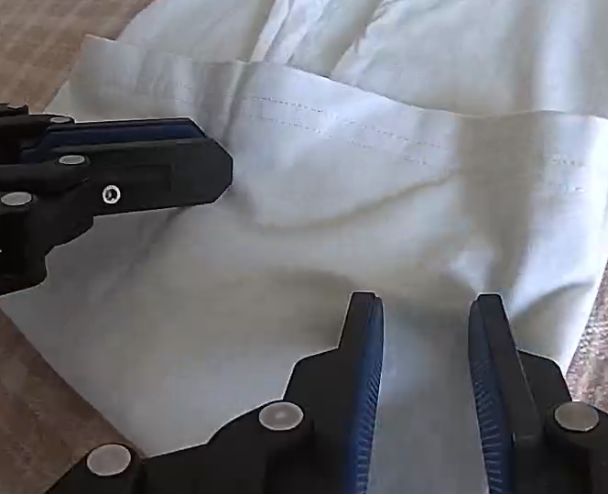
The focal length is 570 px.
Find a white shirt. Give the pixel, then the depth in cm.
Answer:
(504, 3), 17.0 cm

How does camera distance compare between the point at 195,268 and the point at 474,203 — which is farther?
the point at 195,268

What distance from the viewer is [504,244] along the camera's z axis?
4.87 inches

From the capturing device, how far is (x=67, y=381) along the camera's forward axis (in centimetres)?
16.0

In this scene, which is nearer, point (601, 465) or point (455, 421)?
point (601, 465)

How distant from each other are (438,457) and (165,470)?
0.061 meters

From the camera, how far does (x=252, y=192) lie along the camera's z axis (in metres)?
0.162

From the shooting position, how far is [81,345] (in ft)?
0.534

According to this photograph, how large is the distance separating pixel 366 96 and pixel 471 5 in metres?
0.056

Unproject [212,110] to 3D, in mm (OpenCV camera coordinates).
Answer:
(-30, -43, 179)

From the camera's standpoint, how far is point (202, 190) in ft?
0.528

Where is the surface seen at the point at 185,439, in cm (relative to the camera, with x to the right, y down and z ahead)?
(-3.1, 4.8, 13.4)

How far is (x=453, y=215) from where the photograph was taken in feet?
0.441

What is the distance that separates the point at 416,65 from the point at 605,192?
0.076 metres

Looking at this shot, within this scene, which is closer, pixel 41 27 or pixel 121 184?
pixel 121 184

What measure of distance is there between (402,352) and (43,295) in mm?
123

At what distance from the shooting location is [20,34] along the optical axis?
12.45 inches

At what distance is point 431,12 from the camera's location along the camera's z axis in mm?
179
